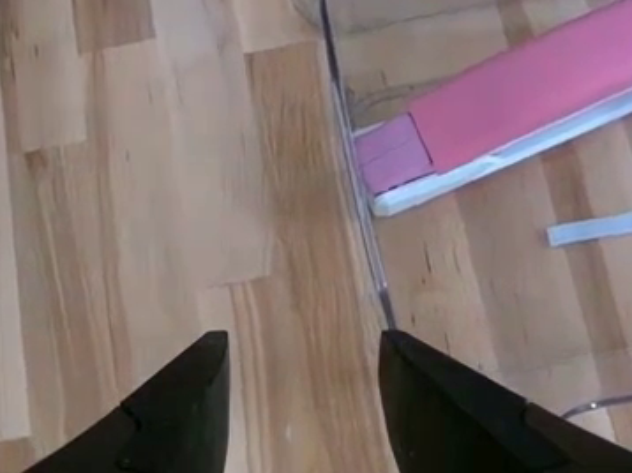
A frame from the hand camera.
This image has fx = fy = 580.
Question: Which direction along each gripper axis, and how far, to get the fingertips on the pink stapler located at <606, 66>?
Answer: Right: 11.9 cm; up: 4.7 cm; forward: 12.8 cm.

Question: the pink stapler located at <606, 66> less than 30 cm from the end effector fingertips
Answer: Yes.

